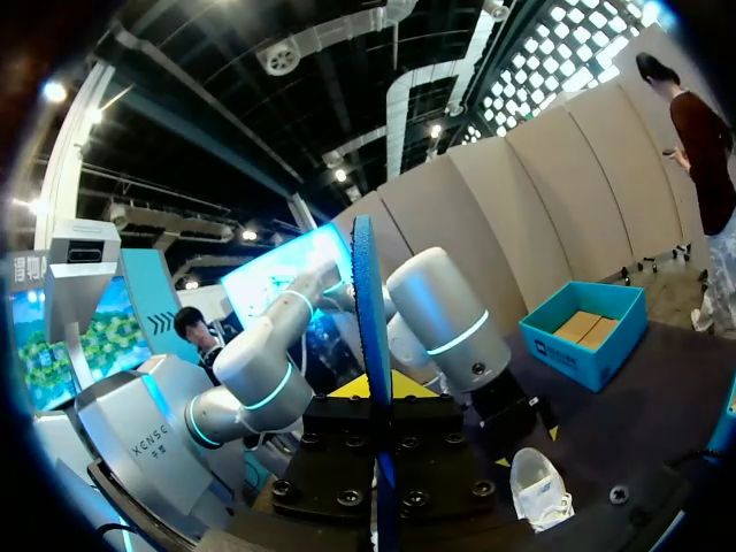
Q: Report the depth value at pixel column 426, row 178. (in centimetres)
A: 183.0 cm
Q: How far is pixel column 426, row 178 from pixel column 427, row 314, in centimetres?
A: 180.9 cm
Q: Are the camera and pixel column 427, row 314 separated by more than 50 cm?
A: no
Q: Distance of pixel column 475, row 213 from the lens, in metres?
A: 1.799 m
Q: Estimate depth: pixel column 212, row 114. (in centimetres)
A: 256.6 cm
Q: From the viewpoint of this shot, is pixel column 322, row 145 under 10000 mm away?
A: yes
